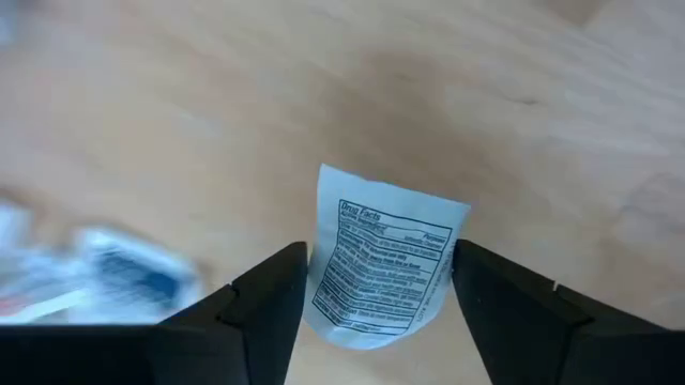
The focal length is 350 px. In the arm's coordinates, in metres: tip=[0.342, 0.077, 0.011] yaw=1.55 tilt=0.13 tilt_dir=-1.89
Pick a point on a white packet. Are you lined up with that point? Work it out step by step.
White packet: at (379, 285)
Going straight down, the gripper lands at: (377, 252)
Offset right in the picture ≈ 0.001 m
Offset up in the picture ≈ -0.008 m
Picture right, in the arm's axes = (cos(yaw), sin(yaw)) = (cos(1.55), sin(1.55)) = (0.021, 1.000)
Picture up, in the arm's axes = (-sin(yaw), cos(yaw)) = (-1.000, 0.021)
Move = offset right · picture right + offset up · picture up = 0.001 · (0.021, 1.000) + (-0.008) · (-1.000, 0.021) = (0.008, 0.001) m
New position = tip + move = (0.342, 0.077) + (0.008, 0.001) = (0.350, 0.078) m
Length of the move = √(0.008² + 0.001²) = 0.008 m
Lined up (within 0.02 m)? 0.008 < 0.02, so yes
